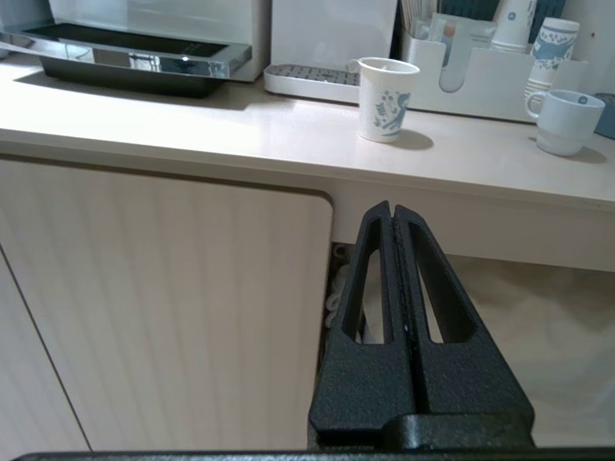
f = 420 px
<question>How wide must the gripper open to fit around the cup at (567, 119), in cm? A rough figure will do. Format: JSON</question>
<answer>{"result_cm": 9}</answer>
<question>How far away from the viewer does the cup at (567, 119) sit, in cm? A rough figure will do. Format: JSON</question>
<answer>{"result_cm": 55}</answer>
